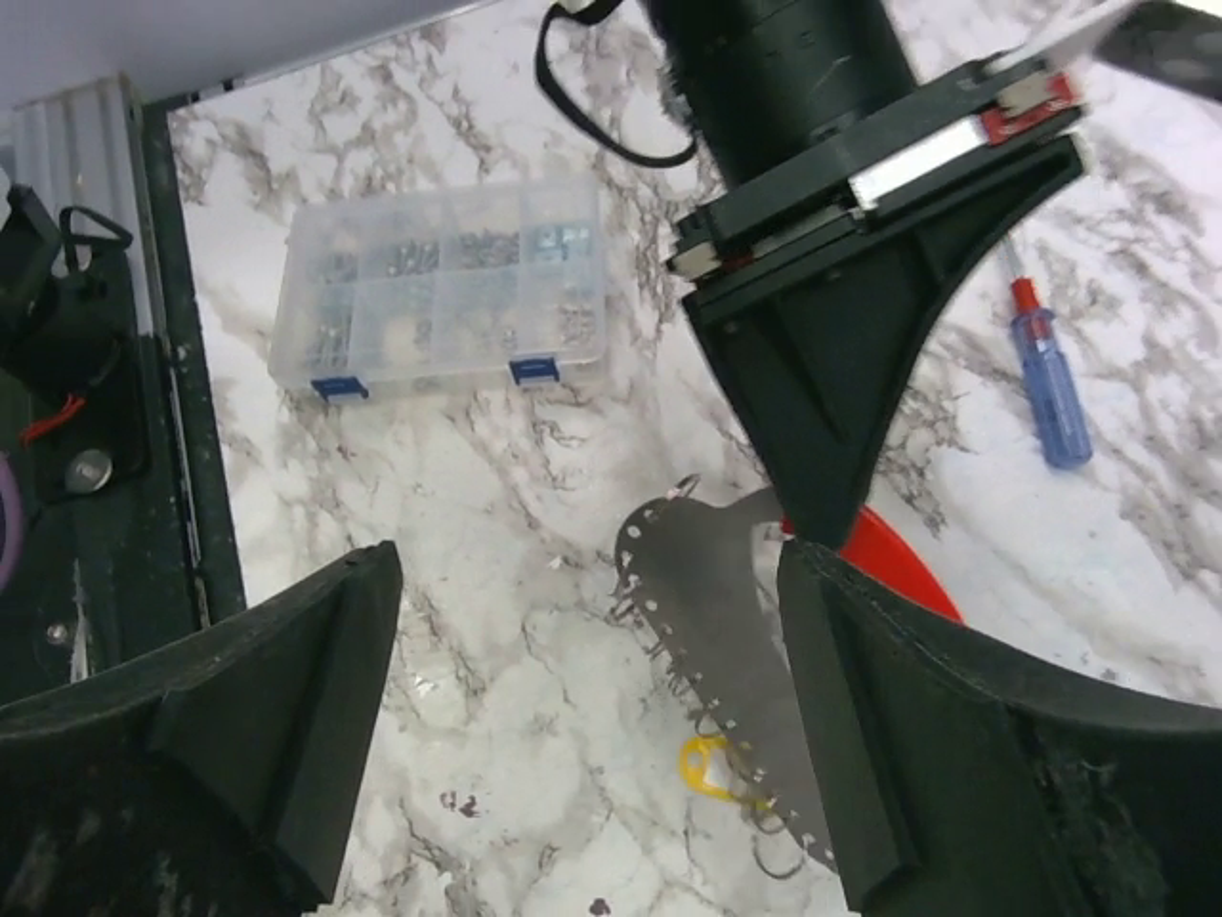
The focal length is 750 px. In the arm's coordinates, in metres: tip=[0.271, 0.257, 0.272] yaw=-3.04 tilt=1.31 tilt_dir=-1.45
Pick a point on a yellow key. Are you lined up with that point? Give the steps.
Yellow key: pixel (707, 765)
Going straight down, the gripper lands at: (644, 718)
Error right in the picture ≈ 0.031 m
Error up in the picture ≈ -0.022 m
Picture right, in the arm's axes = (cos(yaw), sin(yaw)) = (cos(-3.04), sin(-3.04)) = (-0.995, -0.101)
Picture up, in the arm's axes = (-sin(yaw), cos(yaw)) = (0.101, -0.995)
Move = error right × picture right + error up × picture up = 0.031 × (-0.995, -0.101) + (-0.022) × (0.101, -0.995) = (-0.033, 0.019) m
Goal = tip + move = (0.271, 0.257) + (-0.033, 0.019) = (0.238, 0.276) m
Distance to move = √((-0.033)² + 0.019²) = 0.038 m
Lined up (within 0.02 m)? 0.038 ≥ 0.02, so no
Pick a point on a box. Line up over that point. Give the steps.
Box: pixel (440, 289)
Going straight down, the gripper lands at: (644, 718)
Error right in the picture ≈ -0.114 m
Error up in the picture ≈ 0.240 m
Picture right, in the arm's axes = (cos(yaw), sin(yaw)) = (cos(-3.04), sin(-3.04)) = (-0.995, -0.101)
Picture up, in the arm's axes = (-sin(yaw), cos(yaw)) = (0.101, -0.995)
Move = error right × picture right + error up × picture up = -0.114 × (-0.995, -0.101) + 0.240 × (0.101, -0.995) = (0.138, -0.227) m
Goal = tip + move = (0.271, 0.257) + (0.138, -0.227) = (0.409, 0.030) m
Distance to move = √(0.138² + (-0.227)²) = 0.266 m
Lined up before moving (within 0.02 m)? 0.266 ≥ 0.02, so no
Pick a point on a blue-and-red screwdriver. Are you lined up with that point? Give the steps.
Blue-and-red screwdriver: pixel (1047, 392)
Going straight down, the gripper lands at: (644, 718)
Error right in the picture ≈ 0.234 m
Error up in the picture ≈ 0.170 m
Picture right, in the arm's axes = (cos(yaw), sin(yaw)) = (cos(-3.04), sin(-3.04)) = (-0.995, -0.101)
Picture up, in the arm's axes = (-sin(yaw), cos(yaw)) = (0.101, -0.995)
Move = error right × picture right + error up × picture up = 0.234 × (-0.995, -0.101) + 0.170 × (0.101, -0.995) = (-0.216, -0.193) m
Goal = tip + move = (0.271, 0.257) + (-0.216, -0.193) = (0.055, 0.064) m
Distance to move = √((-0.216)² + (-0.193)²) = 0.290 m
Lined up (within 0.02 m)? 0.290 ≥ 0.02, so no
